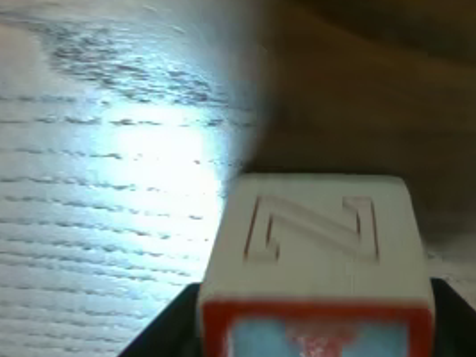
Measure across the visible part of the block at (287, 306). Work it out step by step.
Physical size ~ 3.0 cm
Edges: (200, 306), (432, 306)
Size in the image = 432 - 200 = 232 px
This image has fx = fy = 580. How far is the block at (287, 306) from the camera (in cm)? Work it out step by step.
Distance from the camera = focal length * physical size / size in the image = 580 * 3.0 / 232 = 7.5 cm
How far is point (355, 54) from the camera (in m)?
0.092
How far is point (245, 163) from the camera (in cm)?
10.0
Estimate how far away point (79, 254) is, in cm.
11.0
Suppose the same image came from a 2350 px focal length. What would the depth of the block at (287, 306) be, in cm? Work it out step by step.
Distance from the camera = focal length * physical size / size in the image = 2350 * 3.0 / 232 = 30.4 cm
